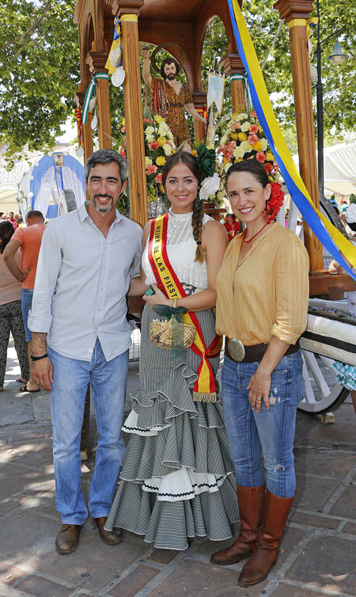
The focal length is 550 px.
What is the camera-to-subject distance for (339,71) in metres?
13.6

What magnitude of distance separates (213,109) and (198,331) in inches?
107

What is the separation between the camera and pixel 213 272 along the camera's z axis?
2.85 meters

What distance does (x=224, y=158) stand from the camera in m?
4.43

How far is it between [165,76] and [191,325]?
352cm

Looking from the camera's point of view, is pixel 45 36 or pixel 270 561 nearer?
pixel 270 561

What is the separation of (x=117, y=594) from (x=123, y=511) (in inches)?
19.2

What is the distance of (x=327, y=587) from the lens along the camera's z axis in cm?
258

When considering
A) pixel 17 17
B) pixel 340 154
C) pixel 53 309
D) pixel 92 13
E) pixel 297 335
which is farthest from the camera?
pixel 340 154

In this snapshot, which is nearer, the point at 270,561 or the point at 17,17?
the point at 270,561

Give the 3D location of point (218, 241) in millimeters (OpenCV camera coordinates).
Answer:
(211, -292, 2865)

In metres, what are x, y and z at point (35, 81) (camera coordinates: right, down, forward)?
(-3.01, -4.57, 11.67)

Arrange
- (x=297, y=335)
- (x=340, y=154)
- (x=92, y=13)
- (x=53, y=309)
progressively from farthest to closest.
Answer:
1. (x=340, y=154)
2. (x=92, y=13)
3. (x=53, y=309)
4. (x=297, y=335)

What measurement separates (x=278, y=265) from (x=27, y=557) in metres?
2.03

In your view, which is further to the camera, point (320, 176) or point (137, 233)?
point (320, 176)

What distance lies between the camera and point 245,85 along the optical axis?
5.29 metres

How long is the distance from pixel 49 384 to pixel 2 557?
0.95 metres

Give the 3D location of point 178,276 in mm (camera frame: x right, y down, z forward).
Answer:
(2, -114, 2906)

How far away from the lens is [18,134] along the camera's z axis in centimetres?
1247

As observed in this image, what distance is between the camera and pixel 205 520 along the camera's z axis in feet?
9.60

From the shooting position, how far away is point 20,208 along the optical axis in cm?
1141

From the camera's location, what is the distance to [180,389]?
9.52 ft

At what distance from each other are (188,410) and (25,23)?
36.6 ft
